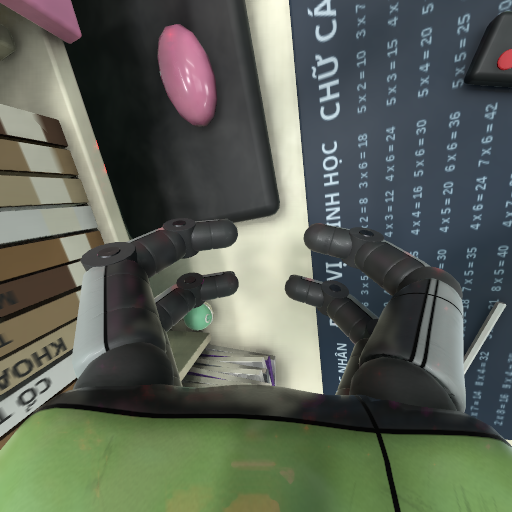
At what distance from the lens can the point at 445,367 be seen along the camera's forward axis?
0.041 meters

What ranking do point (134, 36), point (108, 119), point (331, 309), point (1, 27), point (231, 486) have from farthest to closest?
point (108, 119)
point (134, 36)
point (1, 27)
point (331, 309)
point (231, 486)

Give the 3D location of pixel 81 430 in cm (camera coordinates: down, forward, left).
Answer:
(2.4, 2.7, 2.4)

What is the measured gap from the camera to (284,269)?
296 millimetres

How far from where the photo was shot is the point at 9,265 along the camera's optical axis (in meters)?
0.130

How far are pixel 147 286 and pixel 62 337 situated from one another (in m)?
0.151

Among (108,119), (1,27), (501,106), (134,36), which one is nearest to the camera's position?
(1,27)

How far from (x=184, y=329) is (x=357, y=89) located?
44.5 centimetres

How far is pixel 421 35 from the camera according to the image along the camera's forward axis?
185mm

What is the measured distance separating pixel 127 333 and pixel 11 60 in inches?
10.30

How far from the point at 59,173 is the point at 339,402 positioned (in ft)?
0.758

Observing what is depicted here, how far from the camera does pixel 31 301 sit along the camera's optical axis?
138mm

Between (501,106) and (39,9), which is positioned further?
(501,106)

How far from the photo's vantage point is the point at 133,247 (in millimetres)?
79

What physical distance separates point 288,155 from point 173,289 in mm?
217

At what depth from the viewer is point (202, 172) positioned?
0.819 feet

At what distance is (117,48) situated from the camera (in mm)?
233

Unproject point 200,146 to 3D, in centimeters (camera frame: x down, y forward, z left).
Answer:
(-13.3, 24.1, 6.7)

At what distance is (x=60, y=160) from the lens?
0.524 feet

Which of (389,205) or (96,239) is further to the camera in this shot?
(389,205)

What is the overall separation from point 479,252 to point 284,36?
0.320 m

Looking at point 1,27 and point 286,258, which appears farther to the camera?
point 286,258

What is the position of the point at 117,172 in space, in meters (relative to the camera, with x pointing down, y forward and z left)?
(-0.120, 0.285, 0.199)
